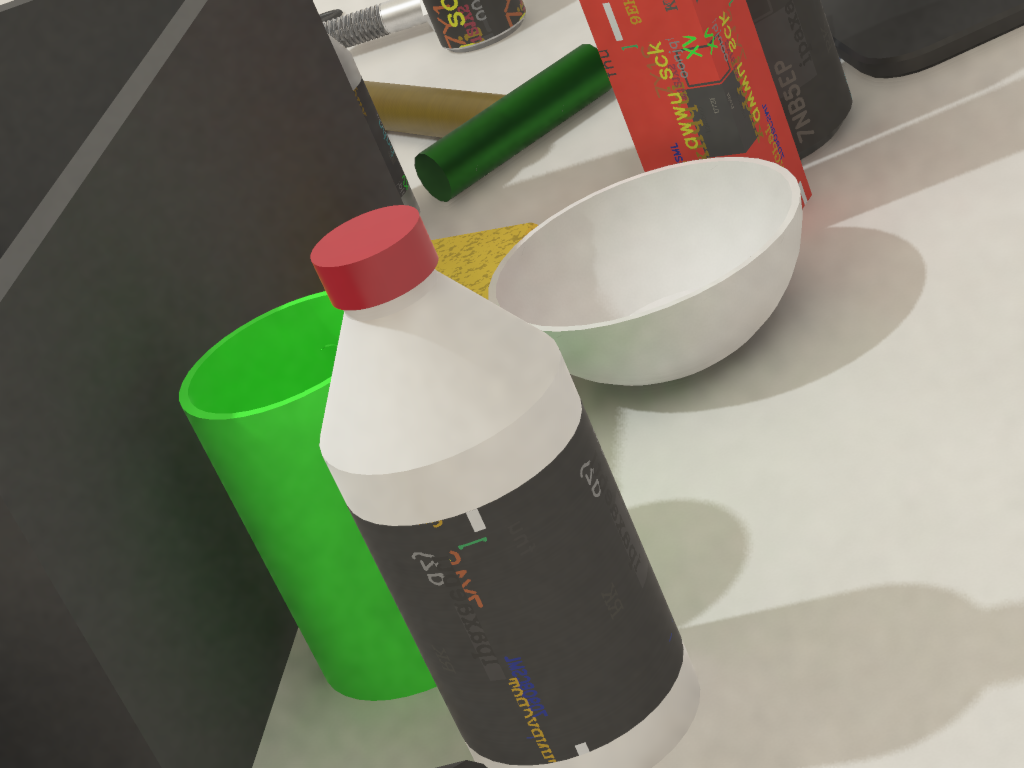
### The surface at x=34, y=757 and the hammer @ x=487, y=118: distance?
47.6cm

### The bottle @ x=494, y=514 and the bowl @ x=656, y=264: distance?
29.7cm

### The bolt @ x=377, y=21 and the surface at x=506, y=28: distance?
10.2cm

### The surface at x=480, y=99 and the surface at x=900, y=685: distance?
51.8cm

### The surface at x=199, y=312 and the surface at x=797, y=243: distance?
21.2cm

